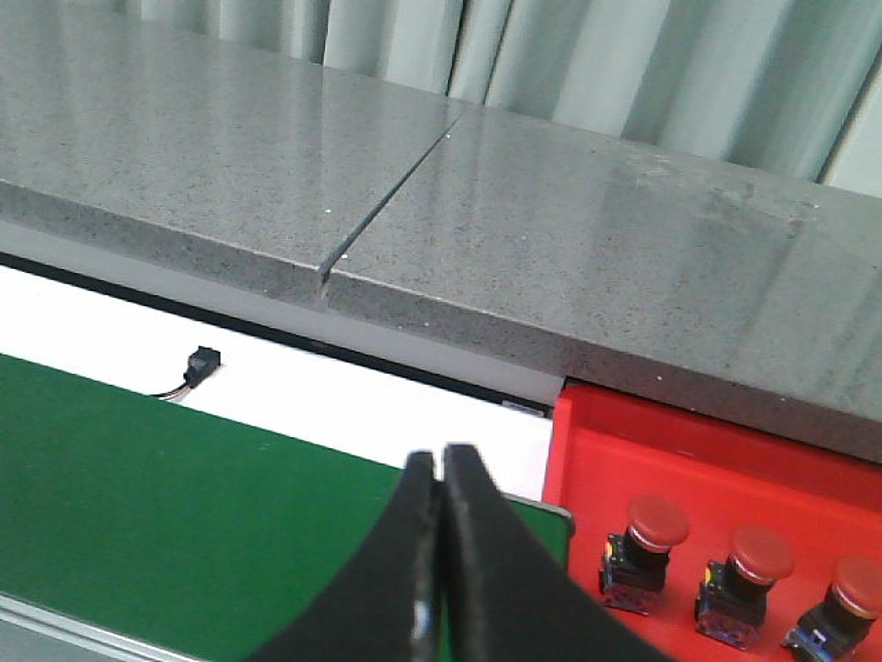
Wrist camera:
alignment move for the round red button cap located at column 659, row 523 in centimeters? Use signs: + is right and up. [13.1, -19.5]
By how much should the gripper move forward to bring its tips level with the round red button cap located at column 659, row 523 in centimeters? 24.9
